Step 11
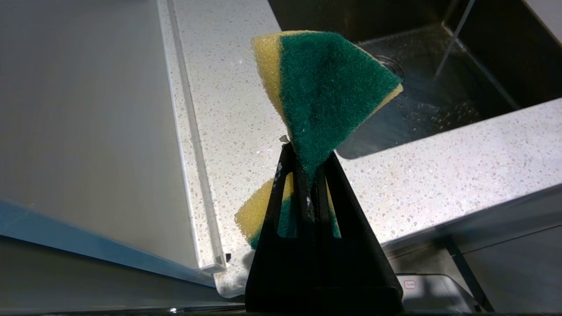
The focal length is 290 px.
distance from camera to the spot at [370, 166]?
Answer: 0.334 meters.
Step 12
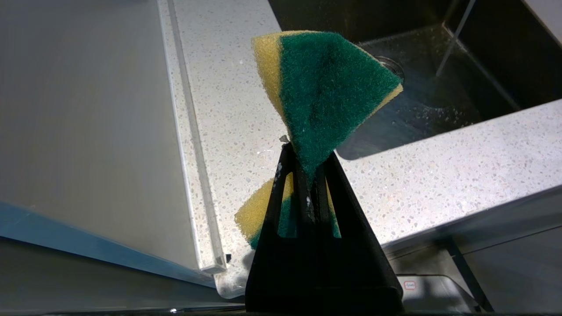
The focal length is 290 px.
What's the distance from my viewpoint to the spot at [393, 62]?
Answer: 0.684 meters.
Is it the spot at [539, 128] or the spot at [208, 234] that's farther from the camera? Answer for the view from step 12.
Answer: The spot at [539, 128].
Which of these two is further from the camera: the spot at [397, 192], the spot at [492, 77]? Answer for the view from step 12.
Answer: The spot at [492, 77].
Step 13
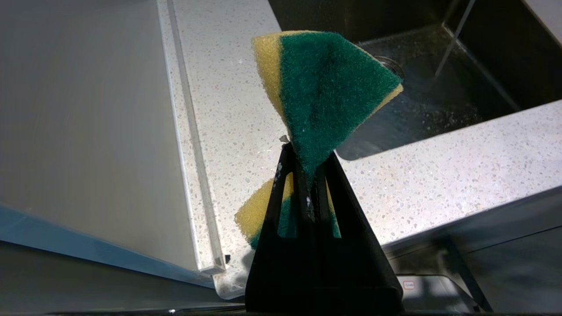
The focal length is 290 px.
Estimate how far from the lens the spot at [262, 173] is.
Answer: 0.333 meters.
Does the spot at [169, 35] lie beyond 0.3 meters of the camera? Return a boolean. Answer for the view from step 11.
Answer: True
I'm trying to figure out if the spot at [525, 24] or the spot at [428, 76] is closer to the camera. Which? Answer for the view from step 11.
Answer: The spot at [525, 24].
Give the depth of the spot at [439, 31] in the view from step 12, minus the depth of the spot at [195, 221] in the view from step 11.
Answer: 0.419 meters.
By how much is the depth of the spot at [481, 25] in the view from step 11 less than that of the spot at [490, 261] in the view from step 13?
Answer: 0.224 meters.
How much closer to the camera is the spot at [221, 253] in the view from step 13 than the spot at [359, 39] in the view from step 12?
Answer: 0.413 meters.
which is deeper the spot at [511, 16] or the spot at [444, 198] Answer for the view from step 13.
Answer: The spot at [511, 16].
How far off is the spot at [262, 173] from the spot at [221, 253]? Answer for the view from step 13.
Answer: 0.099 meters.
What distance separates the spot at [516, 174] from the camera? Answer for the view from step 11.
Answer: 0.325 meters.
